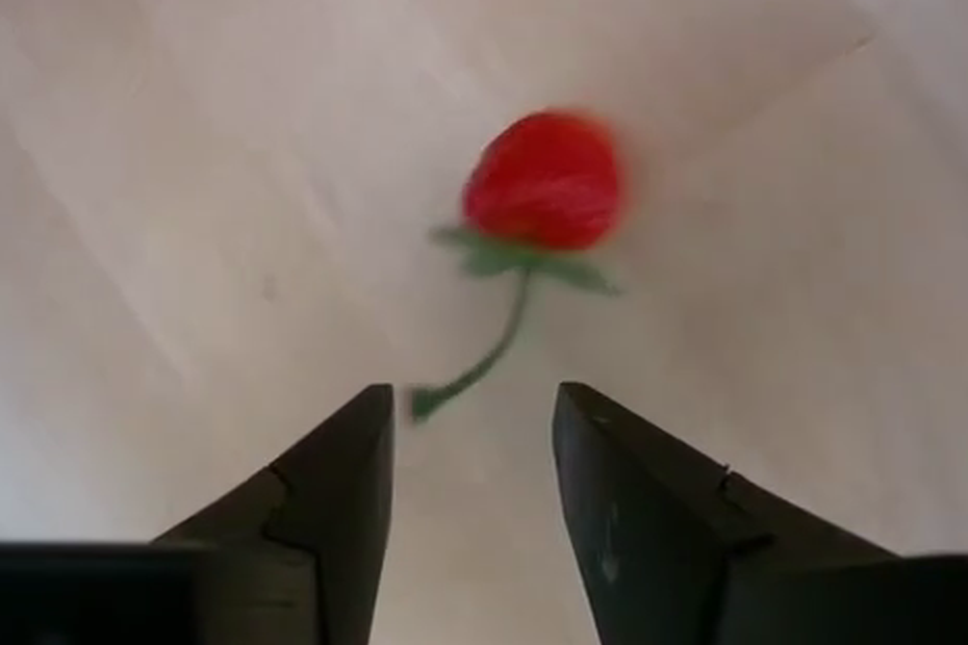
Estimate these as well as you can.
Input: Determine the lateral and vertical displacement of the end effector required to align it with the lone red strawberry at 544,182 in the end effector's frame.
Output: 0.9 cm right / 3.7 cm up.
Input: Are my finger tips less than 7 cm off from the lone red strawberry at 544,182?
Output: Yes.
